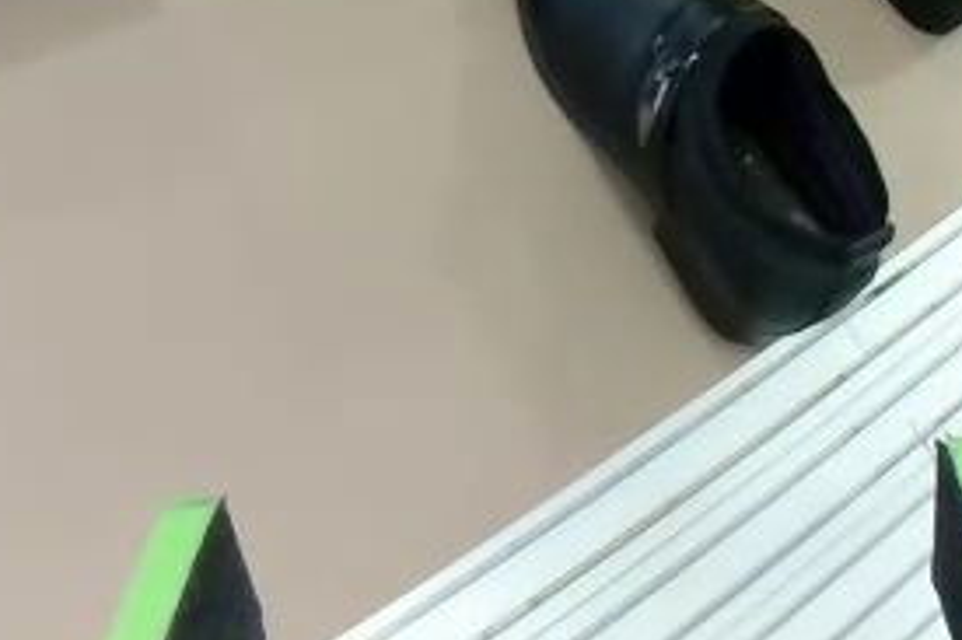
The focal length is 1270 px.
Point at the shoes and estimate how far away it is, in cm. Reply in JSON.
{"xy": [708, 92], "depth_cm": 52.2}
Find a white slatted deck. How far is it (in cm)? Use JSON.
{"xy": [848, 508], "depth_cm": 71.8}
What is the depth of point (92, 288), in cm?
48.9
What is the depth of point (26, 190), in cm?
49.4
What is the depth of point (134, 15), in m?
0.541
